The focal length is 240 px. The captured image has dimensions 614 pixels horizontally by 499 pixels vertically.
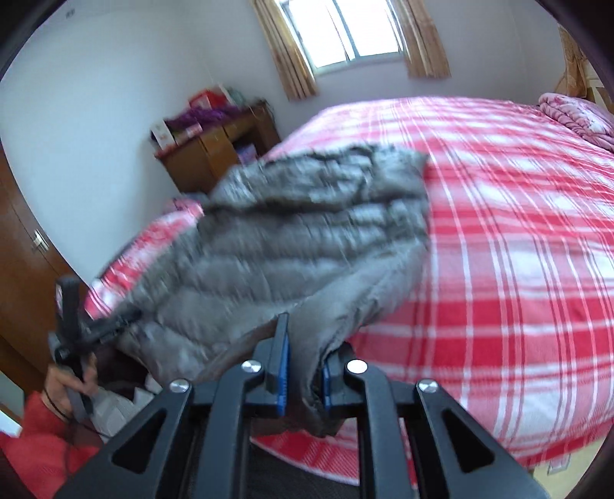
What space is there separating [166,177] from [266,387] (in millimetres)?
2268

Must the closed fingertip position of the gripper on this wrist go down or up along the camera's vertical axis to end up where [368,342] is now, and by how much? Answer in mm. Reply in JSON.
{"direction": "down", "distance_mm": 35}

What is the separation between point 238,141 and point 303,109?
73.9 centimetres

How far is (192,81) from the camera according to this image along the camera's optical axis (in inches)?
73.08

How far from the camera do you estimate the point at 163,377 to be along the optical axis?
213 millimetres

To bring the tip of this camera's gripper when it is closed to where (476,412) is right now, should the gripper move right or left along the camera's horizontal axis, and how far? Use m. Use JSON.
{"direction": "right", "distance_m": 0.141}

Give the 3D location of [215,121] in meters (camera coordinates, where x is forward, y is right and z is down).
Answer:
(1.771, -0.758, -1.289)

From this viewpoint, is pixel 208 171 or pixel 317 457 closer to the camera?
pixel 317 457

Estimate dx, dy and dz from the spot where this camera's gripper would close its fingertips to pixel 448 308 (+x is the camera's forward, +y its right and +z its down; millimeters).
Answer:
(72, 147, 7)

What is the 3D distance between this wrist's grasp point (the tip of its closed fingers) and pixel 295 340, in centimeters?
2.8

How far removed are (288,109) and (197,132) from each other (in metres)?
1.022

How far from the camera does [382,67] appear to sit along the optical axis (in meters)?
1.479

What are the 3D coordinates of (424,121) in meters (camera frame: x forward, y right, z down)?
(0.688, 0.470, -0.541)

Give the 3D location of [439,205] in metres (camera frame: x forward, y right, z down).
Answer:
(0.315, 0.217, -0.093)

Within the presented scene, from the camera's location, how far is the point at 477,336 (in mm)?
169

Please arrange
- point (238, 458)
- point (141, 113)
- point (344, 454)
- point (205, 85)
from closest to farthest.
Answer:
point (238, 458) → point (344, 454) → point (141, 113) → point (205, 85)

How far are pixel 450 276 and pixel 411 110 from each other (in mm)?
1050

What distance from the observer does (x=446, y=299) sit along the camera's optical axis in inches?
8.18

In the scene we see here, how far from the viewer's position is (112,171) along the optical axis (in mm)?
1352

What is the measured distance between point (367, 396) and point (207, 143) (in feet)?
6.259

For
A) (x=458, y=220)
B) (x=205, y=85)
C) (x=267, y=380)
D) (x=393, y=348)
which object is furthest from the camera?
(x=205, y=85)

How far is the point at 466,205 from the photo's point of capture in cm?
29.0

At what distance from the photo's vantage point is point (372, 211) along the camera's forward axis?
304 mm

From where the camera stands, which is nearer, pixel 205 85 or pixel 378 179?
pixel 378 179

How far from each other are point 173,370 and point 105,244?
5.878 ft

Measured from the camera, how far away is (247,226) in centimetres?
38.2
